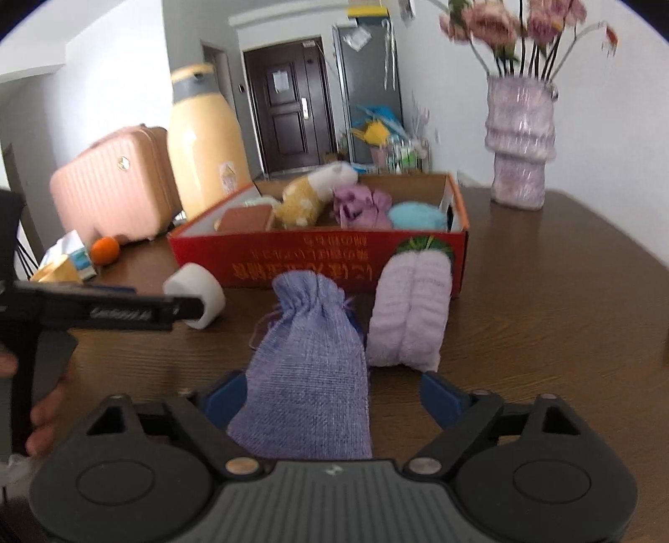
- point (233, 361) or point (493, 242) in front: point (233, 361)
- closer: point (465, 182) or point (152, 345): point (152, 345)
- real distance point (152, 345) to point (233, 361): 107 mm
- point (282, 56) distance from viewpoint: 3454 mm
- d(point (305, 222), point (571, 307)): 338 mm
- point (305, 222) z-depth: 405 mm
- point (571, 307) depth value: 247 mm
- point (282, 56) to point (465, 182) straight line: 3943 mm
